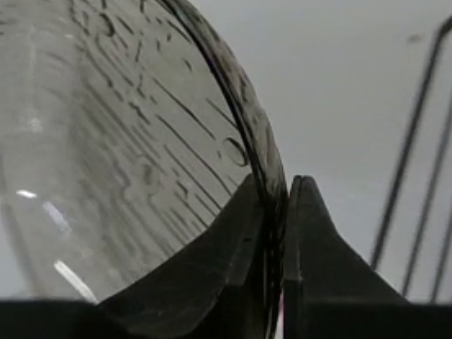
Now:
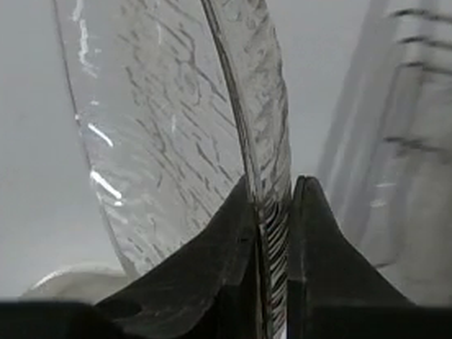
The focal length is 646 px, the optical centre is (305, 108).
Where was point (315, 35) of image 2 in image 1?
[389, 92]
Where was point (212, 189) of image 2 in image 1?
out of view
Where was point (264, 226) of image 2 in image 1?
on the gripper
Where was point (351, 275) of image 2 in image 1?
on the gripper
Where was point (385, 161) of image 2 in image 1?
out of view
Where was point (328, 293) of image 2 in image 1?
on the gripper
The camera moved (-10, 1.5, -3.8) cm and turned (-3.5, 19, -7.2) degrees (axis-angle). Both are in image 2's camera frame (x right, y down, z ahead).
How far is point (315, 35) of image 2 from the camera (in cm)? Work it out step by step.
In image 1: (389, 92)
Lens distortion: small
With the camera's turn undone = (389, 92) rotated by (3.5, -19, 7.2) degrees = (177, 49)
Shift in x = 177 - 315 = -138 px
Pixels from centre = 177 - 305 = -128 px
Depth = (focal length * move right - pixels from centre * move ahead) / shift = (646 * (-10) - (-128) * (-3.8)) / (-138) = (-6460 - 486.4) / (-138) = -6946.4 / (-138) = 50.3 cm
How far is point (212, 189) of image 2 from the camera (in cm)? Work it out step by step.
In image 1: out of view, so can't triangulate
Depth by eye: about 17.9 cm
